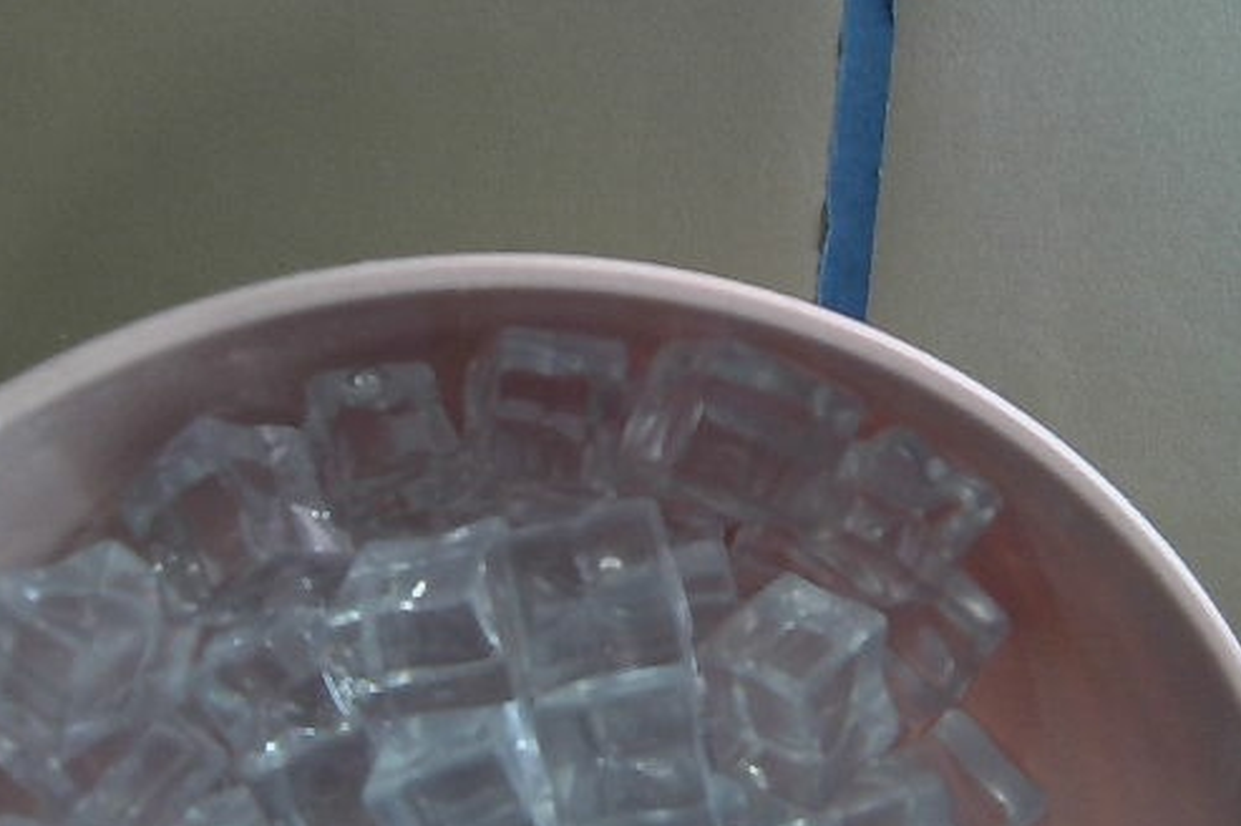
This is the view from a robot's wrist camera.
gripper aperture needed for the ice @ x=799, y=706?
A: 1.0 in
B: 4.6 in
C: 1.7 in
D: 2.8 in
Answer: A: 1.0 in
